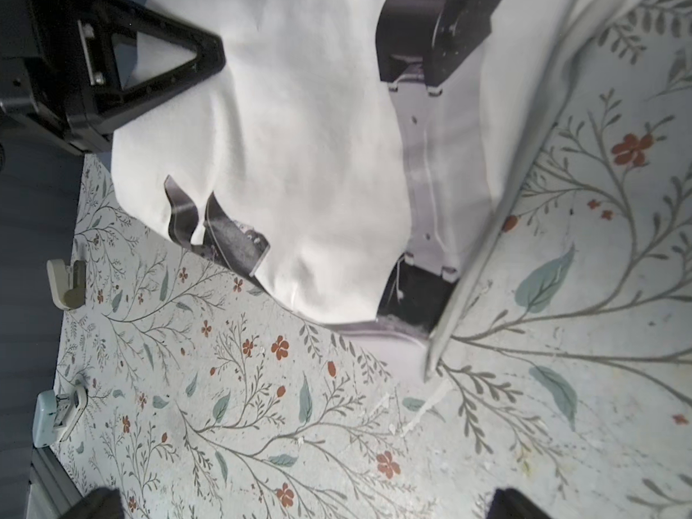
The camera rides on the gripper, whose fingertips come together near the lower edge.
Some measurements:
Is the floral worktop covering at column 646, row 387 left or right of the gripper, and by how much (inches)? Number only. Count right as positive.

5.3

Give me the depth of the floral worktop covering at column 646, row 387. Report lengths in inches. Number only.

5.8

